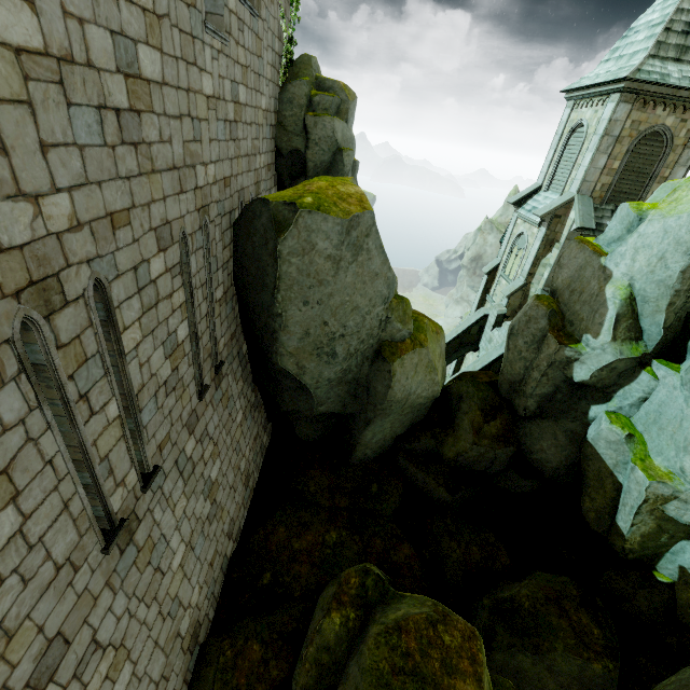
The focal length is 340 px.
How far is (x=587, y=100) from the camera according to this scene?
60.3ft

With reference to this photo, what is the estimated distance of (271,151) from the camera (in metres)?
10.8

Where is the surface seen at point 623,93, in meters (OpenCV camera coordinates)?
(12.86, -11.61, 15.91)

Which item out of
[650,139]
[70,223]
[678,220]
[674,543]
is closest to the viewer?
[70,223]

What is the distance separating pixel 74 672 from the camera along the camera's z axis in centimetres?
432

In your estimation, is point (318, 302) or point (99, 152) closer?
point (99, 152)

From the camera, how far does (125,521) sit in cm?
512

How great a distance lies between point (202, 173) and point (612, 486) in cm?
1181

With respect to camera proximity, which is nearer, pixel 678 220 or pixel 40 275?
pixel 40 275

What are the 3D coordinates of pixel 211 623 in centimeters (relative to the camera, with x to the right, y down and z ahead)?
(-312, 653, 809)

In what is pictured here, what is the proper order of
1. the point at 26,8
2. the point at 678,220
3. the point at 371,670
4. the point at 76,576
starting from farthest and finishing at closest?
the point at 678,220
the point at 371,670
the point at 76,576
the point at 26,8

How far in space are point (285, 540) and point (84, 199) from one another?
939 cm

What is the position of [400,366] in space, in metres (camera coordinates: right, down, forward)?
(1.51, 0.57, 9.41)

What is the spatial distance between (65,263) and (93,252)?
43cm

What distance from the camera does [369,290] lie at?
8281 mm

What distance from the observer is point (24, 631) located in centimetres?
361

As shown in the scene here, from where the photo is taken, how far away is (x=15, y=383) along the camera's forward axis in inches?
123

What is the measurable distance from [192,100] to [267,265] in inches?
116

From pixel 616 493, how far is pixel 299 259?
9.65 meters

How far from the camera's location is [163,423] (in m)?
6.09

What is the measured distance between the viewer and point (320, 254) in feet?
23.4

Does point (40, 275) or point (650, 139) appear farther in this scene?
point (650, 139)

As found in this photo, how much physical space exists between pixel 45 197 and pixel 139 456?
13.2 feet
